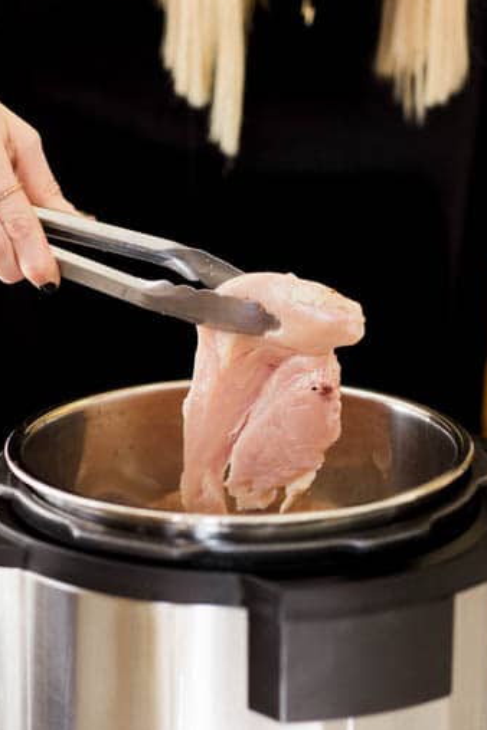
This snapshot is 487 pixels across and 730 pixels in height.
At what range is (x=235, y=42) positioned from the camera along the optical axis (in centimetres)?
139

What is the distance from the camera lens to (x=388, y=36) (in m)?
1.47

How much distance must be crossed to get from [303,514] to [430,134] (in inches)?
31.7

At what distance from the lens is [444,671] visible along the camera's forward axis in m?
0.78

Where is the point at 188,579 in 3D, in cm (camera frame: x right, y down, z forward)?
(-3, 10, 74)

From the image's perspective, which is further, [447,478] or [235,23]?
[235,23]

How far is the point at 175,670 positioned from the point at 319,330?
0.85 feet

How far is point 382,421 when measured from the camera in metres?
1.02

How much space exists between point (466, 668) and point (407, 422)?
22cm

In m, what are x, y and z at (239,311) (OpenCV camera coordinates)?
(0.00, -0.03, 0.93)

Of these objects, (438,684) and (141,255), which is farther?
(141,255)

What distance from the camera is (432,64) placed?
1456 mm

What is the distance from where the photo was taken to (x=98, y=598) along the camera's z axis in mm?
767

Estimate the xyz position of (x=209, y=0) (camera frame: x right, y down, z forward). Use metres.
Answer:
(-0.03, -0.31, 1.38)

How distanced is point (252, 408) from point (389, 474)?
10 centimetres

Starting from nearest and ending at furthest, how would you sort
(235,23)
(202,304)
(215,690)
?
(215,690) < (202,304) < (235,23)

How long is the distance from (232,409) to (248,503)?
0.06m

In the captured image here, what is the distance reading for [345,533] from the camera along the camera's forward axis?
2.53 feet

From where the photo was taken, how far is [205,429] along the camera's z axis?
100cm

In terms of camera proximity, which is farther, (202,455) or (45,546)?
(202,455)

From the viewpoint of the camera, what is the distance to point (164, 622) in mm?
756

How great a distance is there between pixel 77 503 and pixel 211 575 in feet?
0.30

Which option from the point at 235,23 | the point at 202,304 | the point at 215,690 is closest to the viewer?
the point at 215,690
